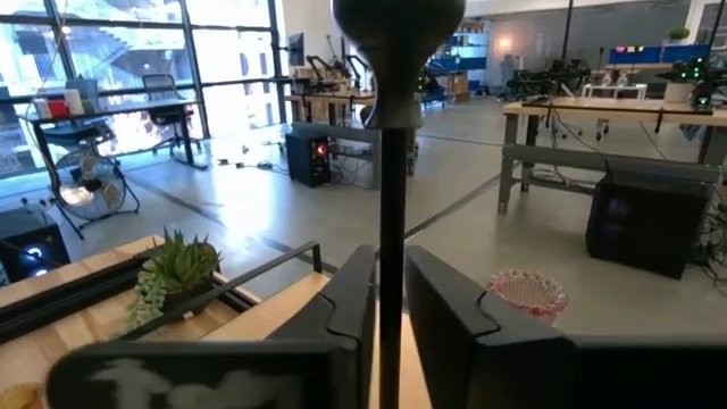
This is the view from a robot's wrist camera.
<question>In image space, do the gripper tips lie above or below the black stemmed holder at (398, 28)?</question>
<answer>below</answer>
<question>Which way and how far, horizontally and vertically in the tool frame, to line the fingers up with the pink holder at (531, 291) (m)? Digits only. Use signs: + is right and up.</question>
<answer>[0.076, -0.054]</answer>
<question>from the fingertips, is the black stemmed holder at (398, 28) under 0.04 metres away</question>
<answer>no</answer>
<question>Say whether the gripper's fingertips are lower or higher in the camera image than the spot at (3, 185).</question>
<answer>lower</answer>
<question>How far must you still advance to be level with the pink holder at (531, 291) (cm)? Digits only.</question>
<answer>6.5</answer>
